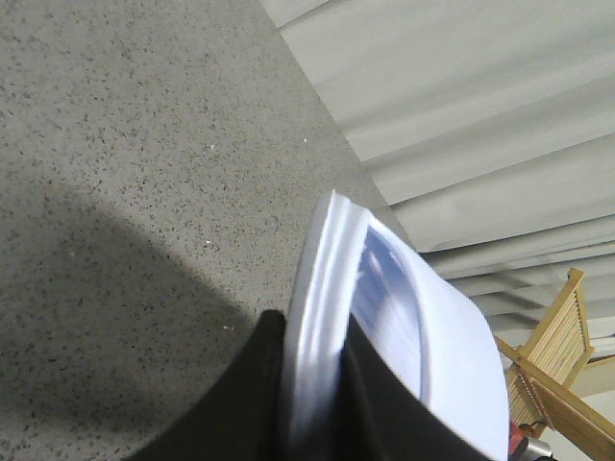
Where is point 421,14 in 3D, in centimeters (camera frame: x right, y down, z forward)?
(12.3, -21.3, 51.7)

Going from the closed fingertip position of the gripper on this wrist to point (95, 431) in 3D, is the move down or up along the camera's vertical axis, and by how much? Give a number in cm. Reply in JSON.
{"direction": "down", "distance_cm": 7.3}

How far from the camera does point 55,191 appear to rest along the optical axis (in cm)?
24.0

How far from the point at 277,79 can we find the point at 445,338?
428 mm

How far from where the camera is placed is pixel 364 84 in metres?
0.639

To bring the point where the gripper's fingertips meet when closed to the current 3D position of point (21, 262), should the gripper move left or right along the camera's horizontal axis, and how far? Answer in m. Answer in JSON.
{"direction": "left", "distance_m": 0.129}

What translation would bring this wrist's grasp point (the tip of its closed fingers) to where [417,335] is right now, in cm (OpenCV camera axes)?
(3.6, 0.7, 3.6)

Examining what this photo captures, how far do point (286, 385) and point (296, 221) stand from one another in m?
0.392

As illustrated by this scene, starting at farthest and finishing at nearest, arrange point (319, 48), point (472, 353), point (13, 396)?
point (319, 48)
point (13, 396)
point (472, 353)

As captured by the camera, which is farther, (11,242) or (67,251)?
(67,251)

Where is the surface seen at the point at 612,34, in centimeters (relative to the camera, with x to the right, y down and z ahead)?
(34.7, -20.2, 54.4)

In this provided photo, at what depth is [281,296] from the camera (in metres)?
0.417

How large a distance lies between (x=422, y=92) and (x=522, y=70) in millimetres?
122

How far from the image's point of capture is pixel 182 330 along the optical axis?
0.973ft

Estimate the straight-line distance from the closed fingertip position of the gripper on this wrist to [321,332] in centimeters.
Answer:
2.9

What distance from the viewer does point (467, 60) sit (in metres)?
0.603

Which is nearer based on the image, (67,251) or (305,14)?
(67,251)

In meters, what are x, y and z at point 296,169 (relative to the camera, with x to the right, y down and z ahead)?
(-0.013, -0.045, 0.508)

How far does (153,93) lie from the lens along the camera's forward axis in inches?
12.80

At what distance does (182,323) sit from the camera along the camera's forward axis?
0.298 m

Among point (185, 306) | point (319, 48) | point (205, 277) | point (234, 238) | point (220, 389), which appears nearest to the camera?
point (220, 389)

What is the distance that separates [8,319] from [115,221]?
0.079 m

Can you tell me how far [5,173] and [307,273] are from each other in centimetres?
18.9

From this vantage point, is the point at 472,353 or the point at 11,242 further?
the point at 11,242

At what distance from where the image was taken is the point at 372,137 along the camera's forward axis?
682 millimetres

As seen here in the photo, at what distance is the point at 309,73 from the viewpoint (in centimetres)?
59.4
